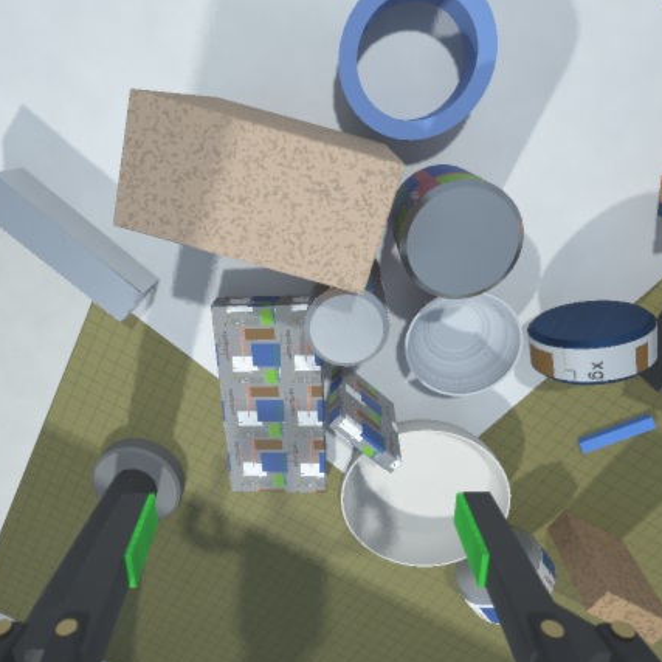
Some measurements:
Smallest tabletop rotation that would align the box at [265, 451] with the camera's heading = 6°
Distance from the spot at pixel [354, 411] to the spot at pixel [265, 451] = 12 centimetres
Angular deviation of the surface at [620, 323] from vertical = 0°
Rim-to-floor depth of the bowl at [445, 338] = 4 centimetres
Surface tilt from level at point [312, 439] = 0°
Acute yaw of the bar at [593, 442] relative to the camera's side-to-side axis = 27°
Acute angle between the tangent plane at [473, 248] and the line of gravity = 90°
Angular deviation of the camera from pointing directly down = 21°
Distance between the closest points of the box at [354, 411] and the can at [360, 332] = 5 centimetres
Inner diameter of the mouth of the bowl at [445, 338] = 8 centimetres
